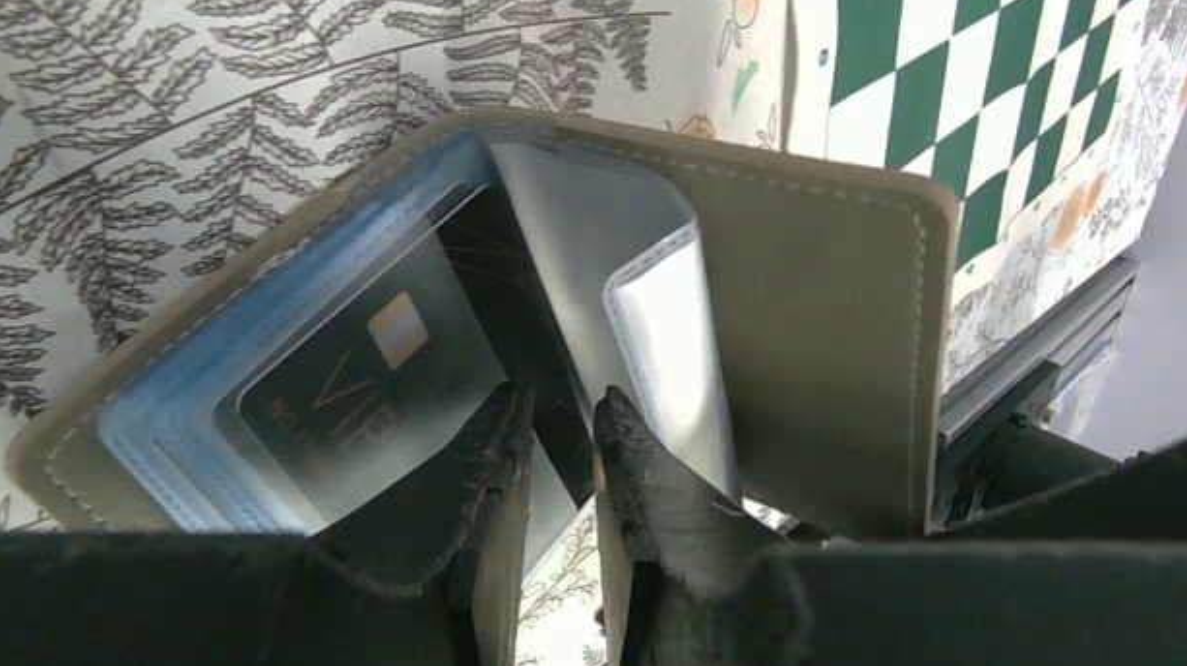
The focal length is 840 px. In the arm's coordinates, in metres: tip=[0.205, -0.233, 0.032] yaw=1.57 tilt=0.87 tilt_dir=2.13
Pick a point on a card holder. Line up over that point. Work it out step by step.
Card holder: pixel (831, 328)
Where the gripper would land: (501, 370)
Gap right in the picture ≈ 0.025 m
Gap up in the picture ≈ 0.019 m
Picture right, in the arm's axes = (cos(yaw), sin(yaw)) = (cos(1.57), sin(1.57)) = (0.001, 1.000)
Picture up, in the arm's axes = (-sin(yaw), cos(yaw)) = (-1.000, 0.001)
Move = gap right · picture right + gap up · picture up = 0.025 · (0.001, 1.000) + 0.019 · (-1.000, 0.001) = (-0.019, 0.025) m
Goal = tip + move = (0.205, -0.233) + (-0.019, 0.025) = (0.186, -0.208) m
Distance to move = √((-0.019)² + 0.025²) = 0.031 m
Lined up before the move (within 0.02 m)? 0.031 ≥ 0.02, so no
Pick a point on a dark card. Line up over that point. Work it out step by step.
Dark card: pixel (366, 386)
Where the gripper would land: (501, 370)
Gap right in the picture ≈ -0.028 m
Gap up in the picture ≈ 0.007 m
Picture right, in the arm's axes = (cos(yaw), sin(yaw)) = (cos(1.57), sin(1.57)) = (0.001, 1.000)
Picture up, in the arm's axes = (-sin(yaw), cos(yaw)) = (-1.000, 0.001)
Move = gap right · picture right + gap up · picture up = -0.028 · (0.001, 1.000) + 0.007 · (-1.000, 0.001) = (-0.007, -0.028) m
Goal = tip + move = (0.205, -0.233) + (-0.007, -0.028) = (0.198, -0.261) m
Distance to move = √((-0.007)² + (-0.028)²) = 0.029 m
Lined up before the move (within 0.02 m)? 0.029 ≥ 0.02, so no
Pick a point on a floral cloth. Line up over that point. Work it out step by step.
Floral cloth: pixel (37, 57)
Where the gripper would land: (501, 370)
Gap right in the picture ≈ -0.062 m
Gap up in the picture ≈ 0.065 m
Picture right, in the arm's axes = (cos(yaw), sin(yaw)) = (cos(1.57), sin(1.57)) = (0.001, 1.000)
Picture up, in the arm's axes = (-sin(yaw), cos(yaw)) = (-1.000, 0.001)
Move = gap right · picture right + gap up · picture up = -0.062 · (0.001, 1.000) + 0.065 · (-1.000, 0.001) = (-0.065, -0.062) m
Goal = tip + move = (0.205, -0.233) + (-0.065, -0.062) = (0.140, -0.295) m
Distance to move = √((-0.065)² + (-0.062)²) = 0.090 m
Lined up before the move (within 0.02 m)? 0.090 ≥ 0.02, so no
